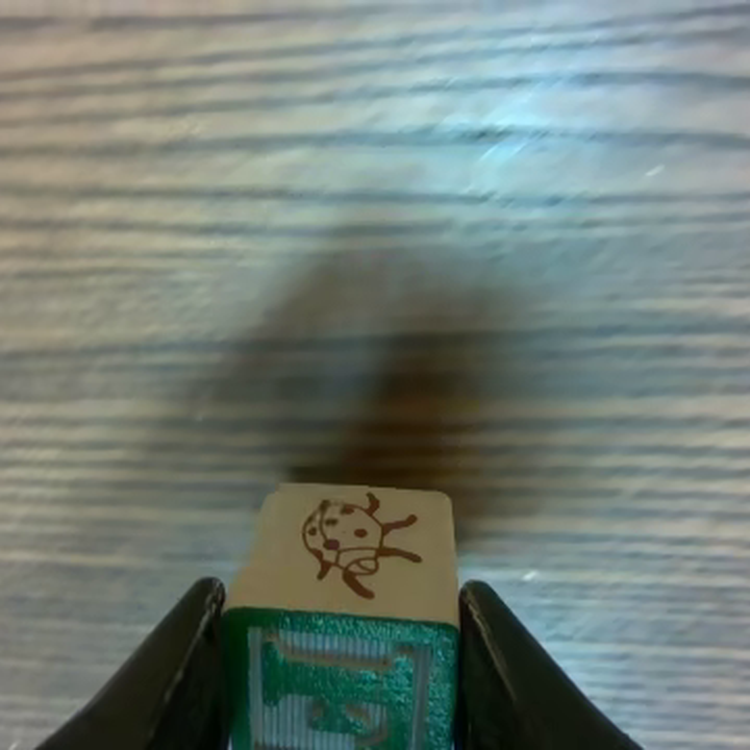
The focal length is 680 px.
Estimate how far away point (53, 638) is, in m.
0.133
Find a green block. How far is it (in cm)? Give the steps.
Location: (342, 678)
Edge pixels: (228, 679), (455, 679)
Span in the image = 455 - 228 = 227 px
True span ≈ 2.9 cm
Depth = focal length * true span / span in the image = 680 * 2.9 / 227 = 8.7 cm
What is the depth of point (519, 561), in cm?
12.1
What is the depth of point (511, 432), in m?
0.118
